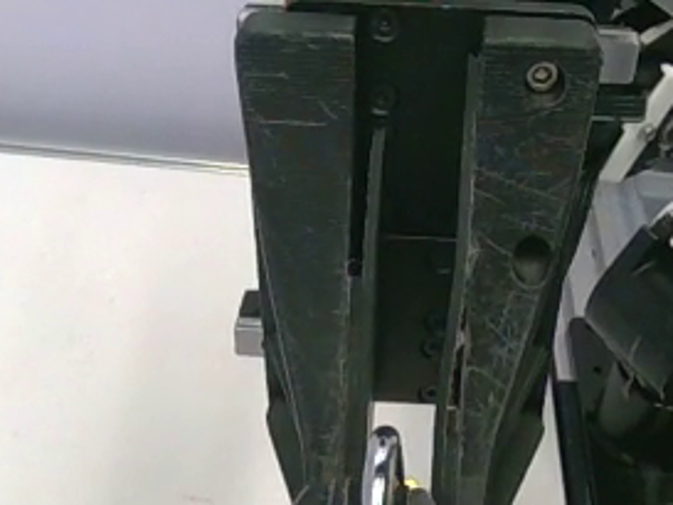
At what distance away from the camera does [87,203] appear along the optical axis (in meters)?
0.725

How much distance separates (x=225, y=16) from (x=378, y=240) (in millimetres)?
562

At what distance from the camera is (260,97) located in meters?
0.188

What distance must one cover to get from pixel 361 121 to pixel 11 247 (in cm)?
53.8

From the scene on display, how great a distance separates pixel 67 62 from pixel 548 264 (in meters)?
0.655

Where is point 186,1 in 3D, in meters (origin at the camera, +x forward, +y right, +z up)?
(0.737, -0.107, 0.178)

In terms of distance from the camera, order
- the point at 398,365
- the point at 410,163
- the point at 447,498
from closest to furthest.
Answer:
the point at 447,498 < the point at 410,163 < the point at 398,365

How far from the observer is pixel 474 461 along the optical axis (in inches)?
7.09

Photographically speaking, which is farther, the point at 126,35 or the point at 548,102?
the point at 126,35

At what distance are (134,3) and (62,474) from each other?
36.2cm

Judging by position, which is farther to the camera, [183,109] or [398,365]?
[183,109]

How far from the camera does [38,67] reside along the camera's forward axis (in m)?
0.781

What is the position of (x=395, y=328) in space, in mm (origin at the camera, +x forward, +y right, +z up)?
(226, 14, -18)

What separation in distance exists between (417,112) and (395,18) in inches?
0.74

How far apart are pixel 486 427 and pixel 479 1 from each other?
3.25 inches

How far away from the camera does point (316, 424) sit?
0.185 metres

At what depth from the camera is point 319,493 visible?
0.132m

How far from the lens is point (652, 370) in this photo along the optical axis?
0.484 meters

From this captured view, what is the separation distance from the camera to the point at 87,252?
68.3cm

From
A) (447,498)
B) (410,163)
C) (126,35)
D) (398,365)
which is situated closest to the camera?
(447,498)

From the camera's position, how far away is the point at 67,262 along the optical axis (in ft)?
2.214

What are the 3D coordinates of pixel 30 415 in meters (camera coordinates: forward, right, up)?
(0.572, -0.179, -0.096)

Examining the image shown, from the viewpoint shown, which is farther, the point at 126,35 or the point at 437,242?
the point at 126,35
